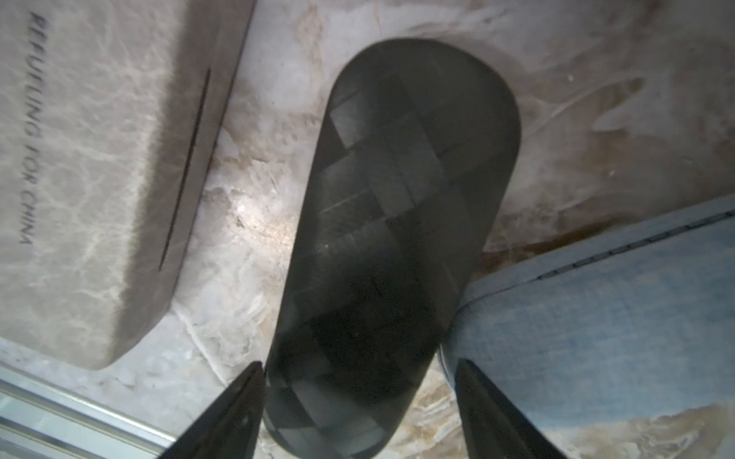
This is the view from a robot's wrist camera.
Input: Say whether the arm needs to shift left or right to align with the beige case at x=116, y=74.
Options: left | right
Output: left
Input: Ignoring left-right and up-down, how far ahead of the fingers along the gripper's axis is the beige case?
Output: 1.7 cm
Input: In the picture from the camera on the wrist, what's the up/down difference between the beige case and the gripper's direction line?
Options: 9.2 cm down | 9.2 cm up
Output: 9.2 cm up
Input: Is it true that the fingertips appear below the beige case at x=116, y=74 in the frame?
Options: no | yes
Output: yes
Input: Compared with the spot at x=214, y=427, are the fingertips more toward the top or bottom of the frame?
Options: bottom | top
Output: top
